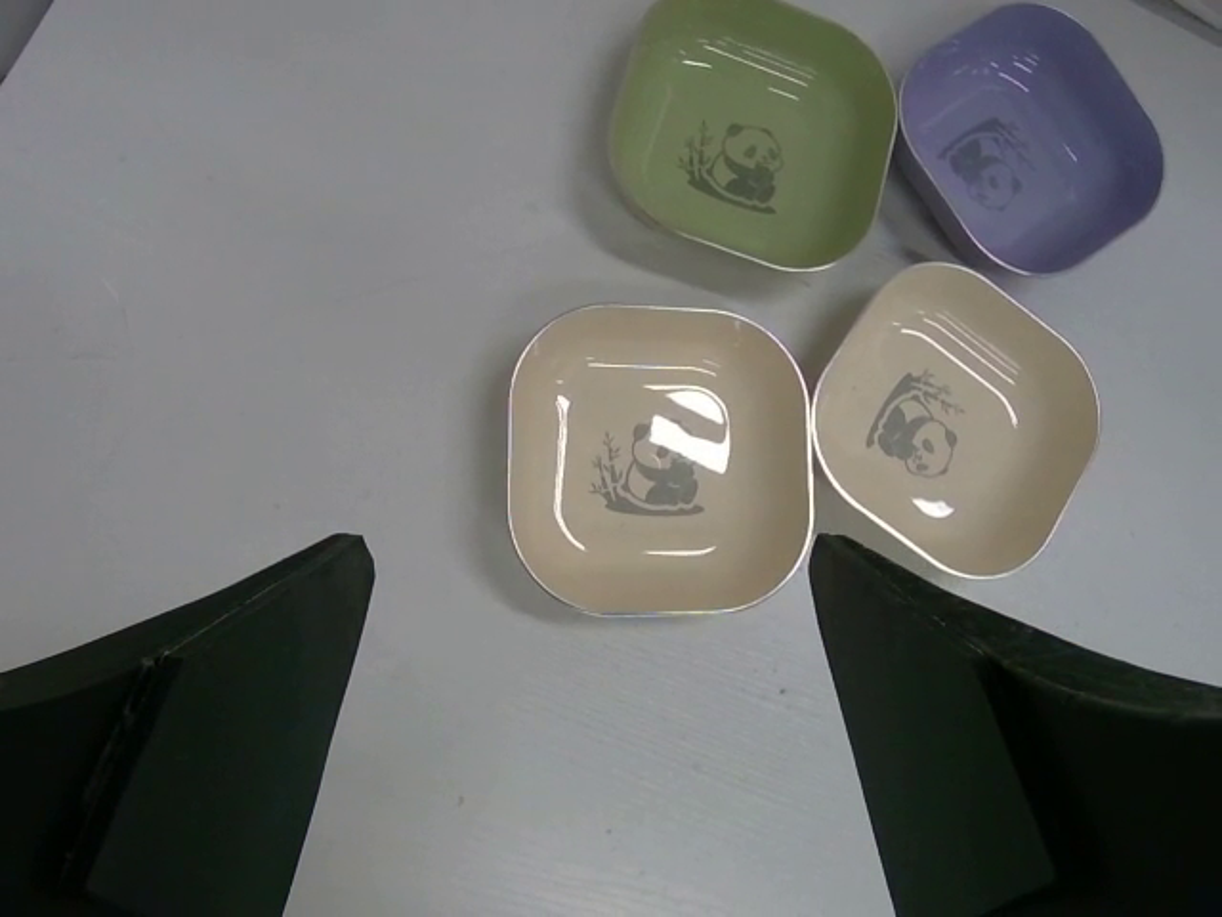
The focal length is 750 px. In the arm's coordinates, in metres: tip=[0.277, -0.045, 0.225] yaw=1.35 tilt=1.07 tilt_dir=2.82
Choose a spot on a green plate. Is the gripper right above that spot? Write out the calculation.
Green plate: pixel (753, 123)
Where the gripper would land: (532, 577)
Gap right in the picture ≈ 0.118 m
Gap up in the picture ≈ 0.246 m
Picture right, in the arm's axes = (cos(yaw), sin(yaw)) = (cos(1.35), sin(1.35)) = (0.219, 0.976)
Picture up, in the arm's axes = (-sin(yaw), cos(yaw)) = (-0.976, 0.219)
Move = gap right × picture right + gap up × picture up = 0.118 × (0.219, 0.976) + 0.246 × (-0.976, 0.219) = (-0.214, 0.169) m
Goal = tip + move = (0.277, -0.045) + (-0.214, 0.169) = (0.063, 0.124) m
Distance to move = √((-0.214)² + 0.169²) = 0.273 m
Lined up (within 0.02 m)? 0.273 ≥ 0.02, so no
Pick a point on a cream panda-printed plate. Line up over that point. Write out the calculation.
Cream panda-printed plate: pixel (659, 421)
Where the gripper would land: (532, 577)
Gap right in the picture ≈ 0.064 m
Gap up in the picture ≈ 0.079 m
Picture right, in the arm's axes = (cos(yaw), sin(yaw)) = (cos(1.35), sin(1.35)) = (0.219, 0.976)
Picture up, in the arm's axes = (-sin(yaw), cos(yaw)) = (-0.976, 0.219)
Move = gap right × picture right + gap up × picture up = 0.064 × (0.219, 0.976) + 0.079 × (-0.976, 0.219) = (-0.063, 0.080) m
Goal = tip + move = (0.277, -0.045) + (-0.063, 0.080) = (0.214, 0.035) m
Distance to move = √((-0.063)² + 0.080²) = 0.102 m
Lined up already (within 0.02 m)? 0.102 ≥ 0.02, so no
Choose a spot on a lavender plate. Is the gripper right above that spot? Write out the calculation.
Lavender plate: pixel (1033, 151)
Where the gripper would land: (532, 577)
Gap right in the picture ≈ 0.292 m
Gap up in the picture ≈ 0.247 m
Picture right, in the arm's axes = (cos(yaw), sin(yaw)) = (cos(1.35), sin(1.35)) = (0.219, 0.976)
Picture up, in the arm's axes = (-sin(yaw), cos(yaw)) = (-0.976, 0.219)
Move = gap right × picture right + gap up × picture up = 0.292 × (0.219, 0.976) + 0.247 × (-0.976, 0.219) = (-0.177, 0.339) m
Goal = tip + move = (0.277, -0.045) + (-0.177, 0.339) = (0.100, 0.294) m
Distance to move = √((-0.177)² + 0.339²) = 0.382 m
Lined up (within 0.02 m)? 0.382 ≥ 0.02, so no
